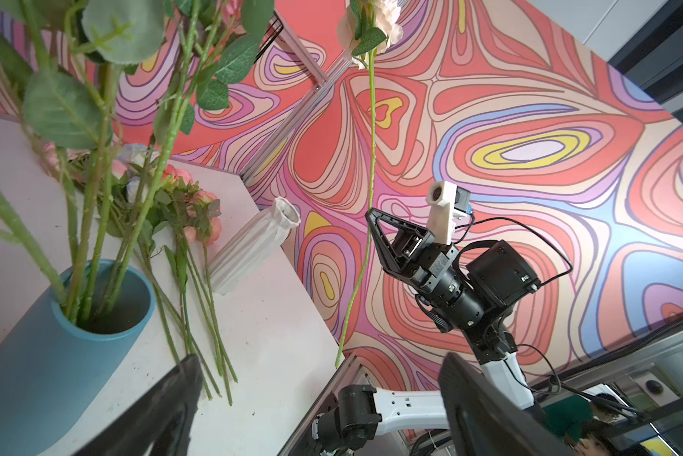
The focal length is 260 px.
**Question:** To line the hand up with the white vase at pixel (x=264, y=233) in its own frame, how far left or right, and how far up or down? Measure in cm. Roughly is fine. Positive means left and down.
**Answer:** 11, 15

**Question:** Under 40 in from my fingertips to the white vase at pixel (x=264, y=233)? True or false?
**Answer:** True

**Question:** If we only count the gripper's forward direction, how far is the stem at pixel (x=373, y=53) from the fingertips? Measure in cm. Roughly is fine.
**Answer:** 28

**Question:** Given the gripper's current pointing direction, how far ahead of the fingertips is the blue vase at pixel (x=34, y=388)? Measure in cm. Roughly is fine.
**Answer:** 6

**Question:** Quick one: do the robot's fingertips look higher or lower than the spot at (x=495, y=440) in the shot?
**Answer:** Higher

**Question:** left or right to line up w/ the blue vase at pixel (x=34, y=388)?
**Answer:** left

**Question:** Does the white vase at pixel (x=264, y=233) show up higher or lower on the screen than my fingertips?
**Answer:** Higher

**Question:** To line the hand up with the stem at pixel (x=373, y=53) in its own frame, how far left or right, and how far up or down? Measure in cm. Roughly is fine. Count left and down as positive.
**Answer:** -6, -12

